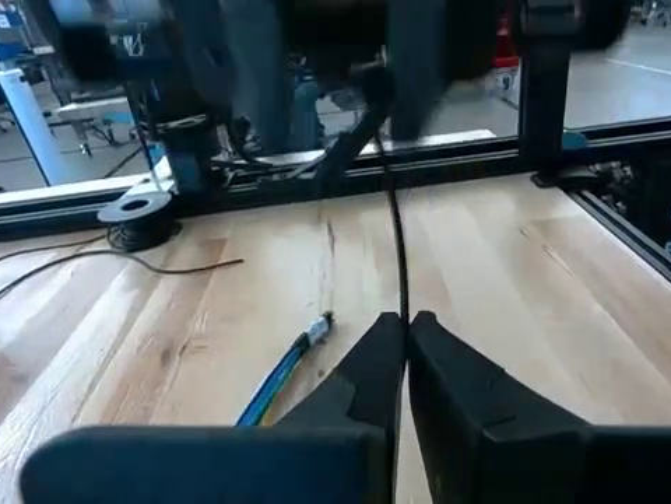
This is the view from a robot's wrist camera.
Input: Distance of the spot at pixel (618, 221) from the lens? Use a full sentence.
Output: The spot at pixel (618, 221) lies at roughly 0.341 m from the camera.
Input: Find the depth of the spot at pixel (368, 262). Use a full sentence.
Output: The spot at pixel (368, 262) lies at roughly 0.349 m from the camera.
Input: hey which is further back, the spot at pixel (44, 438) or the spot at pixel (498, 188)
Use a full sentence.
Output: Of the spot at pixel (44, 438) and the spot at pixel (498, 188), the more remote from the camera is the spot at pixel (498, 188).
Input: Quick sanity check: the spot at pixel (341, 240) more than 0.5 m out from the camera? (yes/no)
Output: no
Input: Depth estimate for the spot at pixel (165, 105), please. Use a full sentence.
Output: The depth at the spot at pixel (165, 105) is 0.439 m.
Input: how far away is the spot at pixel (218, 213) from the camera in this shot
Use a full sentence.
Output: The spot at pixel (218, 213) appears at a camera distance of 0.484 m.
